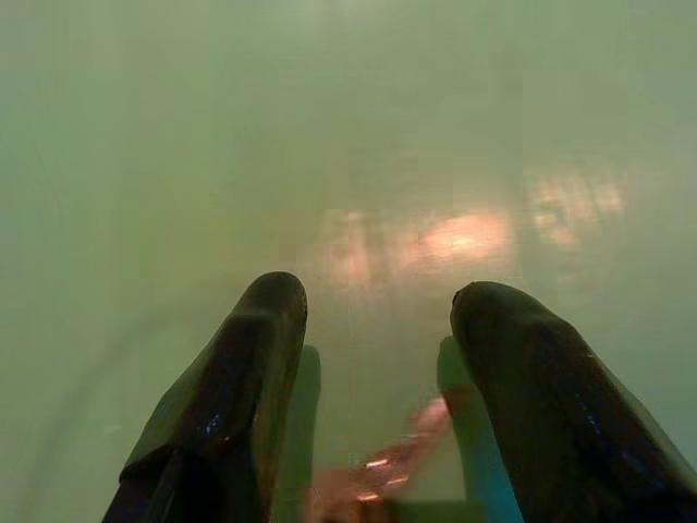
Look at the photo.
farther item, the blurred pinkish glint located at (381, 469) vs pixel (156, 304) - Pixel (156, 304)
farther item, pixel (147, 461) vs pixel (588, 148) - Pixel (588, 148)
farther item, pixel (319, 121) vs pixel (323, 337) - Pixel (319, 121)
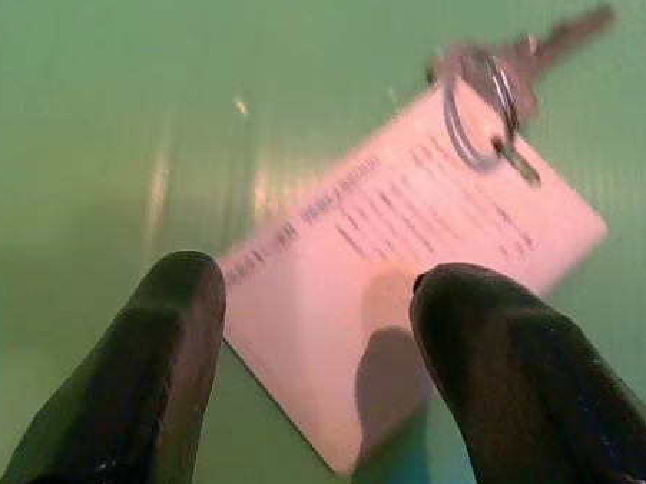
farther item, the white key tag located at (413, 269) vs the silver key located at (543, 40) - The silver key
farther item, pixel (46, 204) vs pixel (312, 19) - Pixel (312, 19)
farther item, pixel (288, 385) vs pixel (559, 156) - Pixel (559, 156)
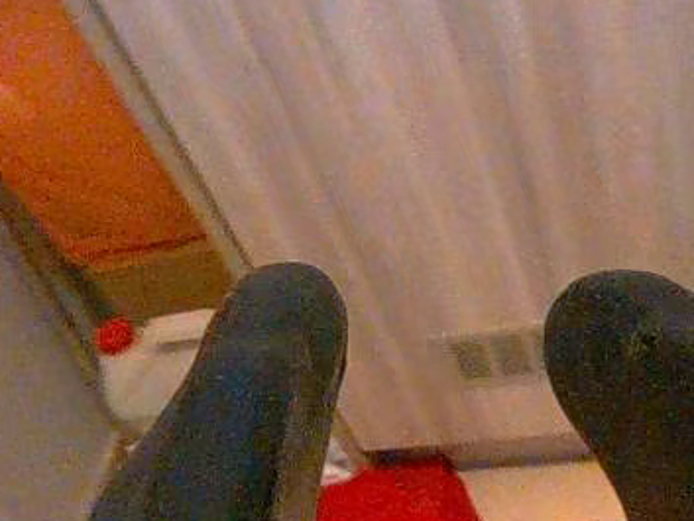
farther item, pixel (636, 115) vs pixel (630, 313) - Pixel (636, 115)
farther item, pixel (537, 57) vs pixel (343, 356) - Pixel (537, 57)
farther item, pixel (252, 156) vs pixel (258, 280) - Pixel (252, 156)
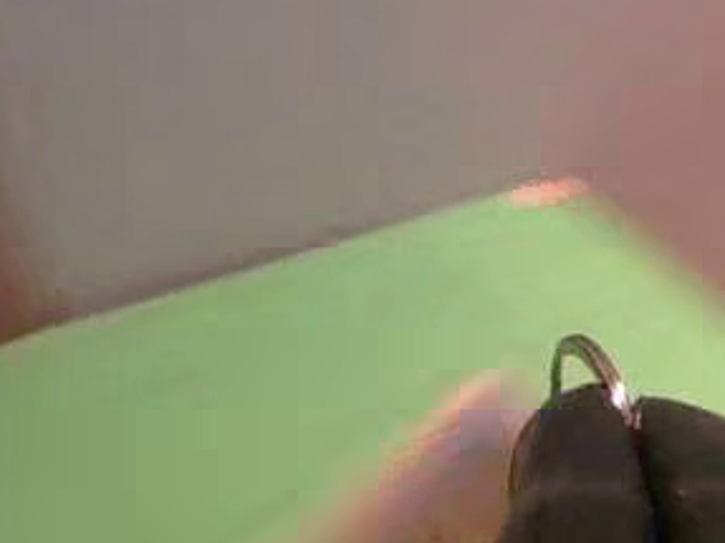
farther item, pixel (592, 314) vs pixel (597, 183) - Pixel (597, 183)
